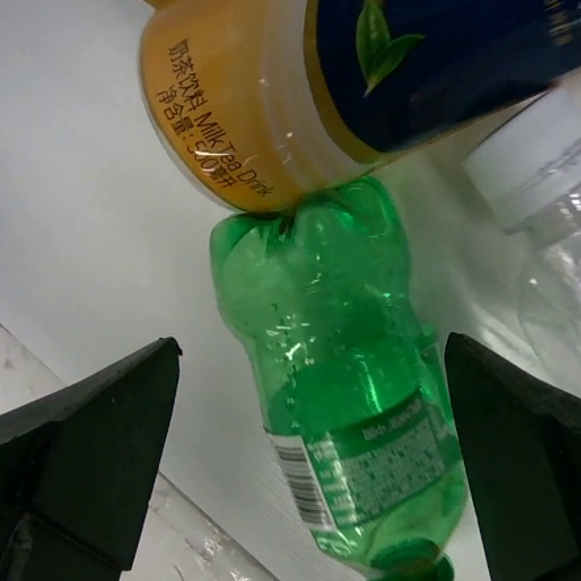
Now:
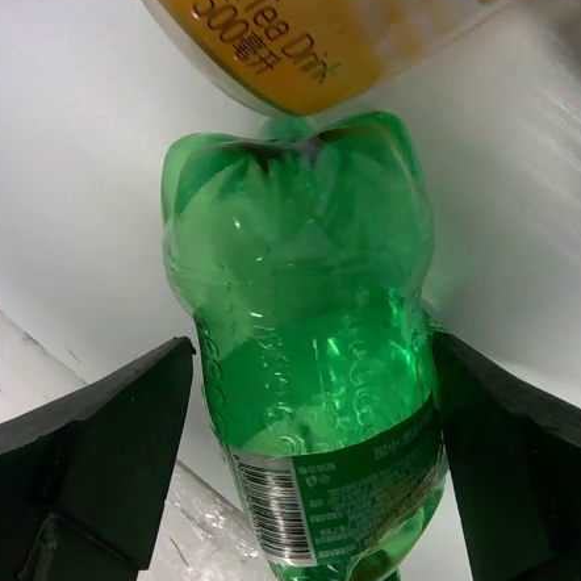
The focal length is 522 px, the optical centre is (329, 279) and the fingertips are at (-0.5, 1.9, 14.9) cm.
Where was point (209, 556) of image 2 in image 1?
out of view
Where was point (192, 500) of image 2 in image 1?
[195, 530]
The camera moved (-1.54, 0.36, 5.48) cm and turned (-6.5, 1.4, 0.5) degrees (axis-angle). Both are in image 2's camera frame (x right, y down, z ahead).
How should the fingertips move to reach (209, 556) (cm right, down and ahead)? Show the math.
Same point in image 1: out of view, so can't triangulate
Depth by eye ≈ 24.3 cm
Right of the camera ≈ -5.7 cm
Down from the camera ≈ 13.1 cm
From the fingertips = (right, down, depth) - fingertips = (-5.7, 13.1, 24.3) - (-0.5, 1.9, 14.9) = (-5.2, 11.2, 9.4) cm
Between the fingers? no
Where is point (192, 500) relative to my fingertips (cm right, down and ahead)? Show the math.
Same point in image 1: (195, 530)
Lens distortion: small
Corrected for the turn = (195, 530) rotated by (6.5, -1.4, -0.5) degrees = (190, 463)
Disparity in y = 463 - 500 = -37 px
Pixels from centre = 463 - 279 = 184 px
Depth = (focal length · move down - pixels from centre · move ahead) / disparity = (522 · 0.36 - 184 · 5.48) / (-37) = (187.92 - 1008.32) / (-37) = -820.4 / (-37) = 22.2 cm
Right of the camera = (x - centre x) · depth / focal length = (192 - 329) · 22.2 / 522 = -5.8 cm
Down from the camera = (y - centre y) · depth / focal length = (500 - 279) · 22.2 / 522 = 9.4 cm
From the fingertips = (right, down, depth) - fingertips = (-5.8, 9.4, 22.2) - (-0.5, 1.9, 14.9) = (-5.3, 7.5, 7.3) cm
Between the fingers? no
